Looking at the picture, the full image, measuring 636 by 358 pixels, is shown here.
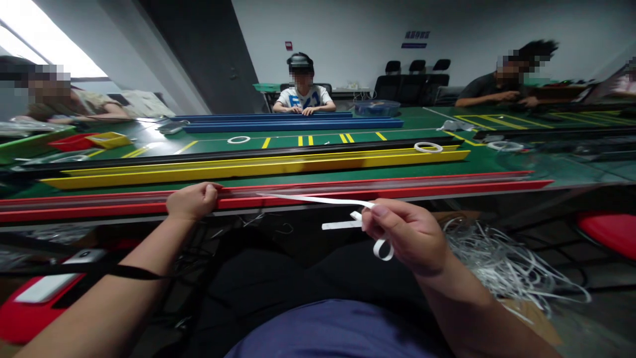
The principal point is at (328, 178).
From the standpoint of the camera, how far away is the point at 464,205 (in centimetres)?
141.9

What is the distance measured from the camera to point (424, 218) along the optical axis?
0.16m

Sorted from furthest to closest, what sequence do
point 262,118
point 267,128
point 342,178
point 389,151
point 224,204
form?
1. point 262,118
2. point 267,128
3. point 389,151
4. point 342,178
5. point 224,204

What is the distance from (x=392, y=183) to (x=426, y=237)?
0.33 meters

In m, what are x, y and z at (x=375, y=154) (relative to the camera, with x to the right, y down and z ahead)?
(0.172, -0.116, 0.565)

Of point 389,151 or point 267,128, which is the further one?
point 267,128

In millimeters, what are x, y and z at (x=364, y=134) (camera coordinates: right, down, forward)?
(195, -319, 860)

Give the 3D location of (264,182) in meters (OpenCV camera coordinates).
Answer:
(-0.214, 0.021, 0.512)

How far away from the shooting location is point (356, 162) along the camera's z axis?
53.4cm

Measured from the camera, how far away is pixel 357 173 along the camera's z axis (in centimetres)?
54.4

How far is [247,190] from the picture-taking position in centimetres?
44.5

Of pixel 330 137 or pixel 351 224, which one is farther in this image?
pixel 330 137

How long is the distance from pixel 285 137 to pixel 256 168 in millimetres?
400

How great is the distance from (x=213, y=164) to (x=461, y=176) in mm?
833

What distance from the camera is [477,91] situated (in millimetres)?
1365

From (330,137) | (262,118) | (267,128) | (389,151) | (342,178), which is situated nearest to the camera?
(342,178)

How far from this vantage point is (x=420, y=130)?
35.83 inches

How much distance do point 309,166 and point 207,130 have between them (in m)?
0.85

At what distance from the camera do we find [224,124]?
1.00 metres

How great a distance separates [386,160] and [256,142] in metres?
0.65

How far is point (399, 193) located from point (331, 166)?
0.24 meters

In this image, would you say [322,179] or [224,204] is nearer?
[224,204]

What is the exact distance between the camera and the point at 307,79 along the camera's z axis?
3.825 feet
